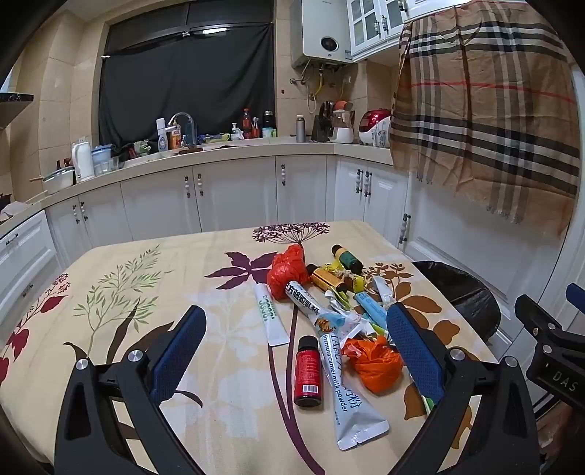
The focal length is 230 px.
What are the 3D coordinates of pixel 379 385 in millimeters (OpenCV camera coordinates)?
(73, 122, 157)

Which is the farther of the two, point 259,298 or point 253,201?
point 253,201

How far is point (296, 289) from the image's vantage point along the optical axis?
0.257 m

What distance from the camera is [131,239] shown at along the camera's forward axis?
1042 mm

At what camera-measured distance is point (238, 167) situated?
108.6cm

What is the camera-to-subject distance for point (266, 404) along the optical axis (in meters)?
0.160

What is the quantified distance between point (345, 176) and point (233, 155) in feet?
1.967

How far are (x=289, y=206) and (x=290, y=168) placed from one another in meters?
0.220

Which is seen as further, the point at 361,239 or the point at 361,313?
the point at 361,239

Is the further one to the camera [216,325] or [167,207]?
[167,207]

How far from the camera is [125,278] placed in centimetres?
32.3

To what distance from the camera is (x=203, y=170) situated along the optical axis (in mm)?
1033

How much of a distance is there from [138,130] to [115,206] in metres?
0.779

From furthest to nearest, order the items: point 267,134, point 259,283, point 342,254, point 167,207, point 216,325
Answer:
1. point 267,134
2. point 167,207
3. point 342,254
4. point 259,283
5. point 216,325

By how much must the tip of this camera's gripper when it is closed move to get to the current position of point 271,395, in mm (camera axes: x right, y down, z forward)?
(-22, 101, 38)

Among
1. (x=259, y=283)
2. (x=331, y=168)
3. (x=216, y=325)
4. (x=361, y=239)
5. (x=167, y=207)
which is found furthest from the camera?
(x=331, y=168)

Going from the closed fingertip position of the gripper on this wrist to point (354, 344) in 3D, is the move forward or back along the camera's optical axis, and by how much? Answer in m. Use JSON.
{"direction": "forward", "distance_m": 0.061}

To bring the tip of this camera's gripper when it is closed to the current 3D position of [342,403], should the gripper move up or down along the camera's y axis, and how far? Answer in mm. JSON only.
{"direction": "down", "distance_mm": 87}

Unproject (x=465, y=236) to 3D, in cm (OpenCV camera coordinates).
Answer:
(49.7, -2.5, 51.9)

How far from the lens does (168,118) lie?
1.314m

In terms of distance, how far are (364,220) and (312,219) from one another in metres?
0.379

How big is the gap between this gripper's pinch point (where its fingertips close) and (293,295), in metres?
0.131

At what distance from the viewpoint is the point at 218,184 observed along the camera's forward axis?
1.093 meters

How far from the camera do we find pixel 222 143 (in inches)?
57.29

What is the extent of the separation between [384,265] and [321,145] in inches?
38.48

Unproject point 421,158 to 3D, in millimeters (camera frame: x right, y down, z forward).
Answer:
(386, -268, 574)

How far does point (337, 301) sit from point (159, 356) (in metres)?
0.217
